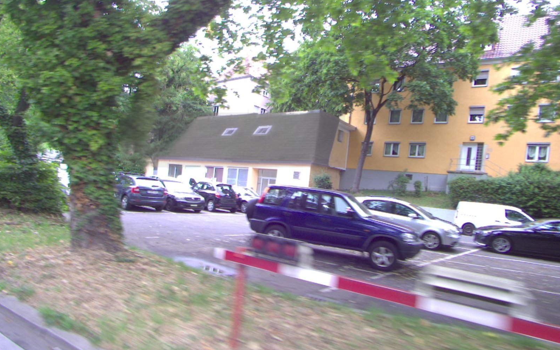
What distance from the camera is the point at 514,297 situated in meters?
6.52

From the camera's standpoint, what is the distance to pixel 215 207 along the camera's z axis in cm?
1771

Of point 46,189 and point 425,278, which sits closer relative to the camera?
point 425,278

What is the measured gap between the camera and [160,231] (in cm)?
1007

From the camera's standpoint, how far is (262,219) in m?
8.84

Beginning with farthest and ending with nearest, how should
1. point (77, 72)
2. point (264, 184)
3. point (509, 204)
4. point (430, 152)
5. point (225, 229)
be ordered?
point (264, 184) → point (430, 152) → point (509, 204) → point (225, 229) → point (77, 72)

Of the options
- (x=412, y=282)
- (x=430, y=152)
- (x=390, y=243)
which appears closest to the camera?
(x=412, y=282)

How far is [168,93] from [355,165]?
27.6m

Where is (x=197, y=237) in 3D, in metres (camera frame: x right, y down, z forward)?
(-2.32, 1.69, 9.60)

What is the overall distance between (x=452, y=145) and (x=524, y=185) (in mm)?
8300

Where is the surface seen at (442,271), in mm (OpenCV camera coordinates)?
(3935, 2243, 8268)

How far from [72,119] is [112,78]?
0.72 meters

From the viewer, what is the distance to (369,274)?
7201mm

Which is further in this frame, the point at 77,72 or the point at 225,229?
the point at 225,229

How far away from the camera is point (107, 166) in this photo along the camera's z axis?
4828mm

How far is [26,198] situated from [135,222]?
375 cm

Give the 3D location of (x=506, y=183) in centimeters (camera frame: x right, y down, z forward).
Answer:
(1333, 47, 2044)

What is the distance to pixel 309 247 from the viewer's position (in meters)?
9.90

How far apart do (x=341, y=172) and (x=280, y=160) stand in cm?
615

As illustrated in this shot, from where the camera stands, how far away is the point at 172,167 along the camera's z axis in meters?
42.4

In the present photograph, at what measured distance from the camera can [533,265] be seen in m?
10.8

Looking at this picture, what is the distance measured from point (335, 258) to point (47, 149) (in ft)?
21.2

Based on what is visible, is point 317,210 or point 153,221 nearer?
point 317,210
